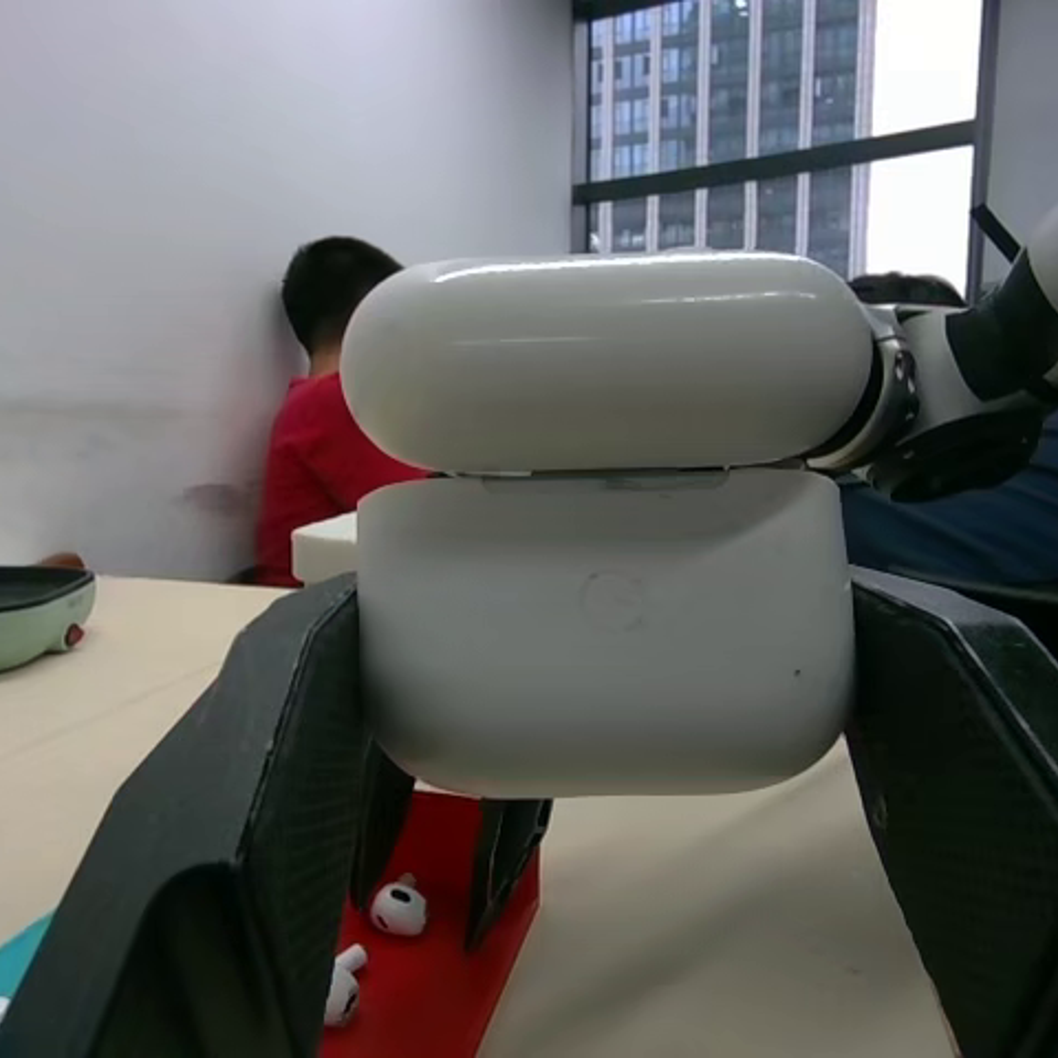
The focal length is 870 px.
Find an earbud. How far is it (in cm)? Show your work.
Location: (400, 909)
Endpoints: (398, 878), (398, 935)
Size in pixels = 935 - 878 = 57 px
Physical size ~ 1.7 cm
Depth = focal length * physical size / size in pixels = 870 * 1.7 / 57 = 25.9 cm
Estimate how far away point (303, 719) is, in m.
0.071
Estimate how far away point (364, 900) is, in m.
0.272
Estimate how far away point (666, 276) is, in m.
0.078
